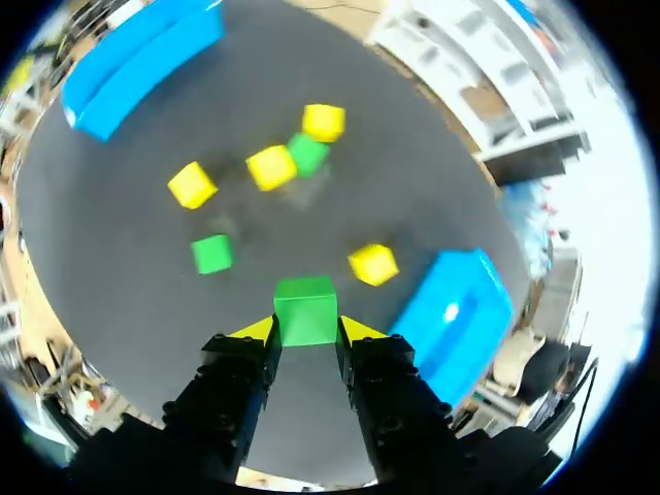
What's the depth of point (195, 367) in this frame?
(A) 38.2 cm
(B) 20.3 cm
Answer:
(B) 20.3 cm
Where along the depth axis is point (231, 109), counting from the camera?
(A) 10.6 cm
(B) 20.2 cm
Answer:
(B) 20.2 cm
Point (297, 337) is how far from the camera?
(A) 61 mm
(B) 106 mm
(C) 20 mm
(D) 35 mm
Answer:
(B) 106 mm
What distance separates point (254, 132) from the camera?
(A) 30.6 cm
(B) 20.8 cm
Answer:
(B) 20.8 cm
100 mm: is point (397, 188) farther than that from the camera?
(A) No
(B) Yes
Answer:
(B) Yes
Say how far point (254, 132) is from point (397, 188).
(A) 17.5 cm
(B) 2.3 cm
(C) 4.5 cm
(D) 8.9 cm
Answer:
(A) 17.5 cm
